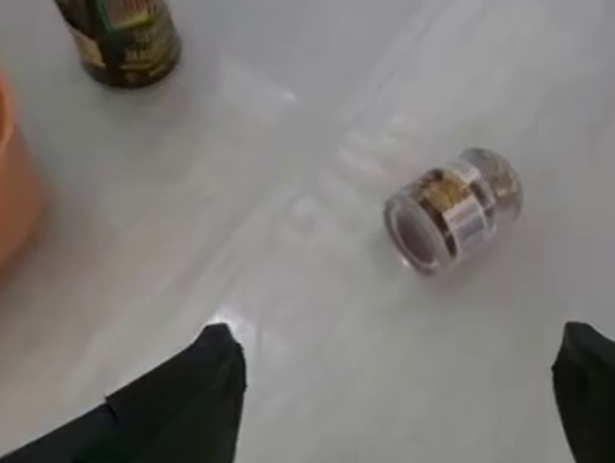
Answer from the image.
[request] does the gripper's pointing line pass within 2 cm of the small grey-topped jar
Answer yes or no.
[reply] No.
